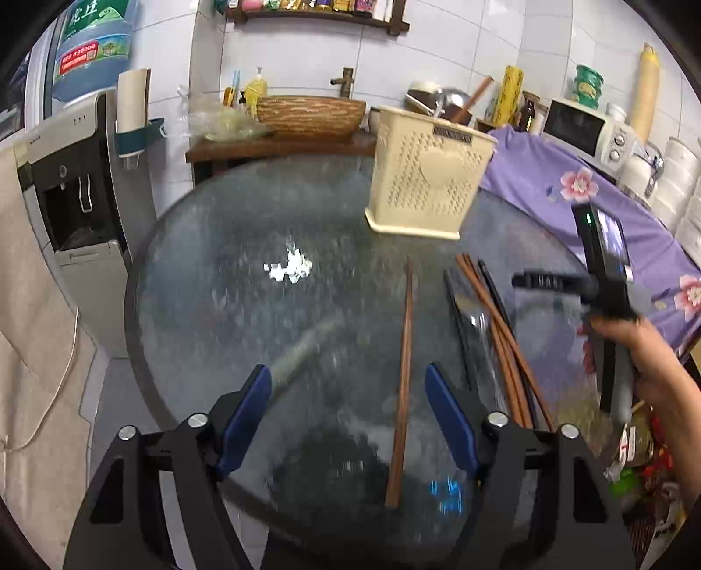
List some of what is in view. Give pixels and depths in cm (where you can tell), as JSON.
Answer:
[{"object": "water dispenser", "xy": [75, 197]}, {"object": "metal spoon", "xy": [476, 316], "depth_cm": 23.2}, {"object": "round glass table", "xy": [246, 281]}, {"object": "woven bowl", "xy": [311, 114], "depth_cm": 66.8}, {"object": "microwave", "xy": [583, 127]}, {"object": "cream perforated utensil holder", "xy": [427, 176], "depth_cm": 29.0}]

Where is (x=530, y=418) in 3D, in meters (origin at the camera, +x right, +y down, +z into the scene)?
(0.144, 0.097, 0.163)

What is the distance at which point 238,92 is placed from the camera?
820mm

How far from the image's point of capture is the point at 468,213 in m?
0.46

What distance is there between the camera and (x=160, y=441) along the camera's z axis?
0.06 meters

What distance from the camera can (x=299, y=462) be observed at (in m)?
0.14

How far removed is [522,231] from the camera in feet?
1.50

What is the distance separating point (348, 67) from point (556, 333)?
125.7 centimetres

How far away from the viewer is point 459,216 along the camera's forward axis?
13.45 inches

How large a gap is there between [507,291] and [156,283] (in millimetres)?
398

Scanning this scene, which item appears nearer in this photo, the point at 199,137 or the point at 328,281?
the point at 328,281

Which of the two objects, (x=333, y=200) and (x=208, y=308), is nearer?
(x=208, y=308)

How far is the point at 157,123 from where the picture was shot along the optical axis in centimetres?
47.9

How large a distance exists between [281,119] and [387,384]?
82.5cm

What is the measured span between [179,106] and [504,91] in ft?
4.62

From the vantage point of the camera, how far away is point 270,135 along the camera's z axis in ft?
2.46

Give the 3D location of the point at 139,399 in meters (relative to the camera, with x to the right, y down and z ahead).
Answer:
(-0.792, 0.389, 0.727)
